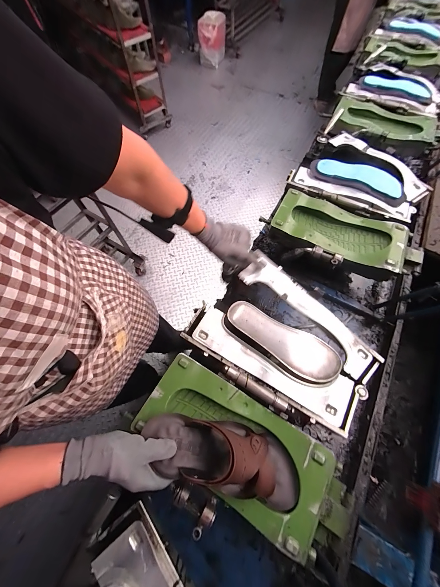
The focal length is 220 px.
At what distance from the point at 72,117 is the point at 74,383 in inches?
12.50

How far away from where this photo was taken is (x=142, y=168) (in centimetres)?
30.9

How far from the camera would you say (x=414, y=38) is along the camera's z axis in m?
1.055

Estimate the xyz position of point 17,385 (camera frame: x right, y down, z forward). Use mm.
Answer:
(-186, 84, 202)

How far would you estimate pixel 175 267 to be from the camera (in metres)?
1.514

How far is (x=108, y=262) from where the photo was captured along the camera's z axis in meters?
0.449

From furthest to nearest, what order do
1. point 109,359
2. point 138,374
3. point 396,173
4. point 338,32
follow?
1. point 338,32
2. point 138,374
3. point 396,173
4. point 109,359

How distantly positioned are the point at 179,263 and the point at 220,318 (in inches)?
42.47

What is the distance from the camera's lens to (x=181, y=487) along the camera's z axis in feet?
1.266

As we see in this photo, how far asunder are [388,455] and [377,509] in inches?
9.00

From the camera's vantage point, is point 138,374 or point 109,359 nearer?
point 109,359

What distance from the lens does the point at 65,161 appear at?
0.673 feet

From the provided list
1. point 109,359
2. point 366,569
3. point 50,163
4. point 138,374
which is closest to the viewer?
point 50,163

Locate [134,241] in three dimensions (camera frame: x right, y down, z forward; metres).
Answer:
(-0.620, -0.379, 1.592)

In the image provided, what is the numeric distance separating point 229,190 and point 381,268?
4.884 feet

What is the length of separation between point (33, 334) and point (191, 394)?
36.1 cm

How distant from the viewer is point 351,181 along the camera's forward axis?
26.26 inches

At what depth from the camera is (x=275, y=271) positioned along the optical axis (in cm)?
57.3

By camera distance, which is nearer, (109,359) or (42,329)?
(42,329)

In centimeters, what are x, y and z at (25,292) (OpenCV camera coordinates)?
(-15.6, -0.1, 17.6)

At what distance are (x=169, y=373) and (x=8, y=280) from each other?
0.353m

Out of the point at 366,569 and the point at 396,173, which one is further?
the point at 396,173

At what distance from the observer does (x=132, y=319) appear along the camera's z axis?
1.704 ft
